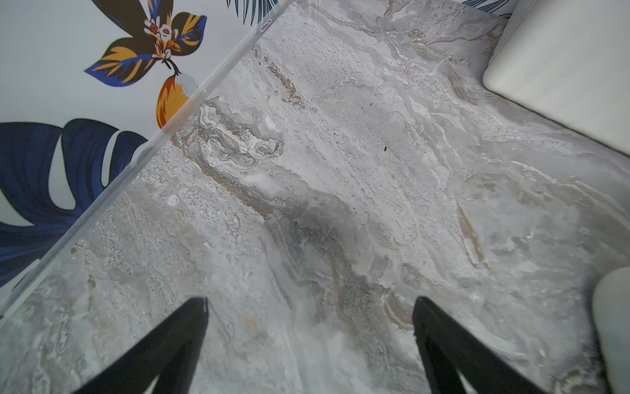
I need the actual distance from the spot at (x=106, y=104) to the spot at (x=415, y=372), not the on-screen one. [inches]

Roughly 12.5 inches.

how far away is the spot at (x=236, y=187) from the spot at (x=539, y=18)
[inches]

Roughly 11.1 inches.

What's the range from the camera to the spot at (x=294, y=236)? [inches]

It's 7.6 inches away.

Need depth of the spot at (x=539, y=18) from the camera. [inches]

Estimated at 6.8 inches.

Of the spot at (x=295, y=136) and the spot at (x=415, y=372), which one is farther from the camera?

The spot at (x=295, y=136) is further.

The spot at (x=294, y=236) and the spot at (x=206, y=111): distance? [inches]

It's about 6.5 inches.

From the camera's point of view, is the spot at (x=106, y=104) or the spot at (x=206, y=111) farther away?

the spot at (x=206, y=111)

